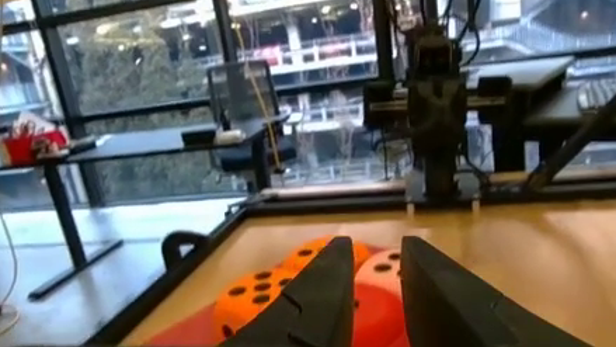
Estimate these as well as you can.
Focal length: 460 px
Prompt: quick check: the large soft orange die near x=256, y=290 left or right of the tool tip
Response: The answer is left.

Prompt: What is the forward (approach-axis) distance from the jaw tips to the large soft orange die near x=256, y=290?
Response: 0.263 m from the fingertips.

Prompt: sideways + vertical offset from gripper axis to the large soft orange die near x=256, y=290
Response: Shift 0.079 m left and 0.187 m down.

